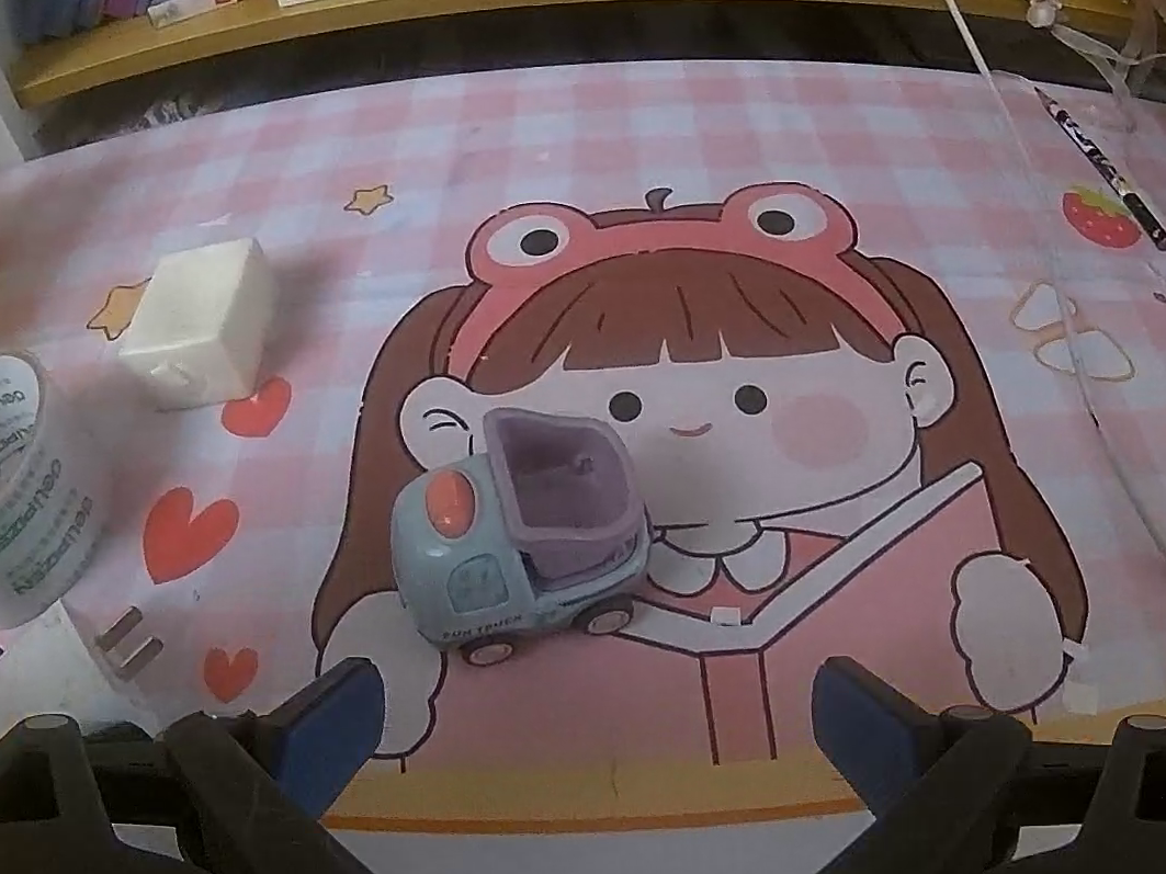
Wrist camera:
Input: How wide does the toy truck near x=516, y=538 measure?
(A) 18 millimetres
(B) 32 millimetres
(C) 56 millimetres
(D) 99 millimetres
Output: (C)
Input: distance from camera to the toy truck near x=516, y=538?
(A) 42 millimetres
(B) 84 millimetres
(C) 341 millimetres
(D) 170 millimetres
Output: (D)
